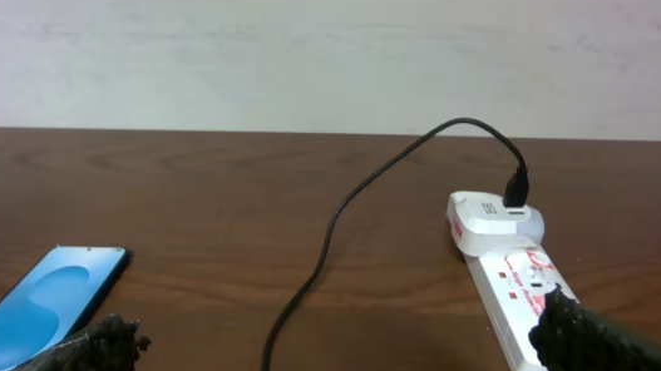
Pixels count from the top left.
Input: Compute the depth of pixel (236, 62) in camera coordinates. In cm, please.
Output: around 57.2 centimeters
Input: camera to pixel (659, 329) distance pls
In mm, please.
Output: around 308 millimeters
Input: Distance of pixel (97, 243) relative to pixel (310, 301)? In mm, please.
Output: around 221 millimeters
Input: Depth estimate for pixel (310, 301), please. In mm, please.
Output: around 326 millimeters
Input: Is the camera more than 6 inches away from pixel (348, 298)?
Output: yes
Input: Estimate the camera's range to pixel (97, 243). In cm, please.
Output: around 38.6 centimeters
